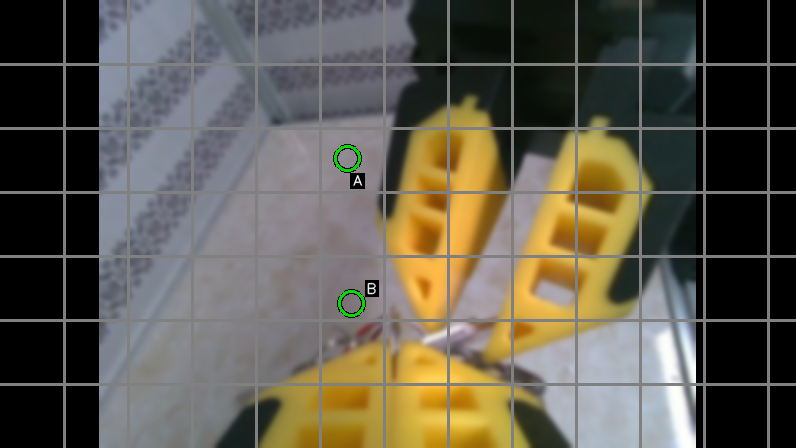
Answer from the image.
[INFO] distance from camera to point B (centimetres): 51.2
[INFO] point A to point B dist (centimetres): 30.8
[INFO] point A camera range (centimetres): 70.4
